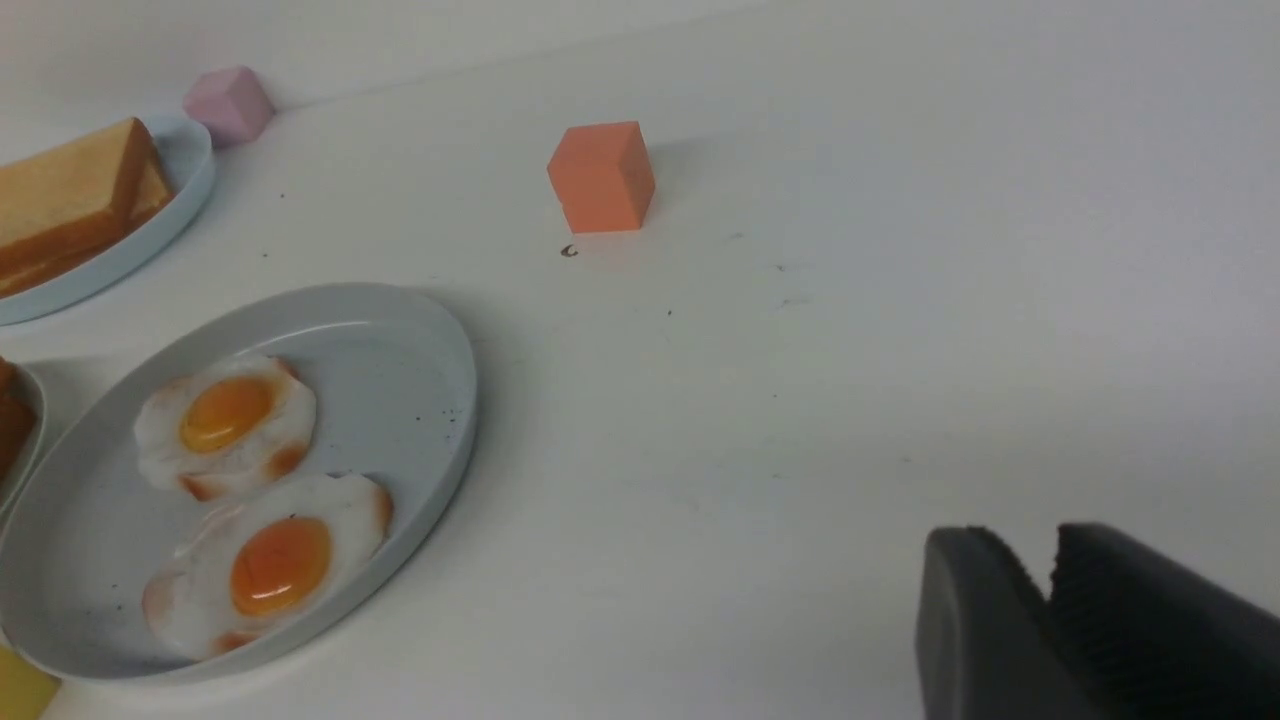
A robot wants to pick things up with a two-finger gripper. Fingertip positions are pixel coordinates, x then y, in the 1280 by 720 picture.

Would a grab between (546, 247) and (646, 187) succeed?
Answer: No

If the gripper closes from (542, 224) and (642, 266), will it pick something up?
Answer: No

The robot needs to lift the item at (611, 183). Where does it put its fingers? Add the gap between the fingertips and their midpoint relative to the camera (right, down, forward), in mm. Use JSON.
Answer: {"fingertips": [[553, 197], [667, 190]], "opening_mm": 58, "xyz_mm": [-24, -86, 429]}

